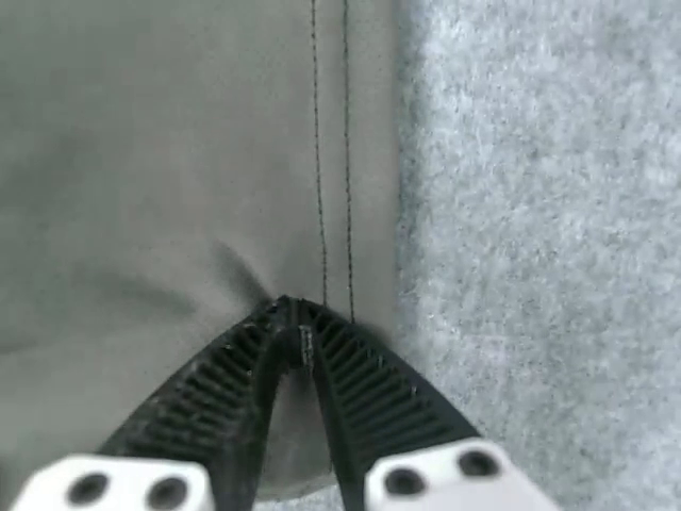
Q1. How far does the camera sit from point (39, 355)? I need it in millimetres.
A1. About 127 millimetres.

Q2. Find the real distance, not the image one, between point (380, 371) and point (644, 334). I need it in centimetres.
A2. About 9.8 centimetres.

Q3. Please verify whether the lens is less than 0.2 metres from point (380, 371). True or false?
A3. True.

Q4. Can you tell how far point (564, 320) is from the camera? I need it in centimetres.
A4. About 14.6 centimetres.

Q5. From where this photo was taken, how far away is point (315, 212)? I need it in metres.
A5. About 0.125 metres.

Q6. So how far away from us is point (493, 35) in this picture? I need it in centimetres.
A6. About 12.3 centimetres.

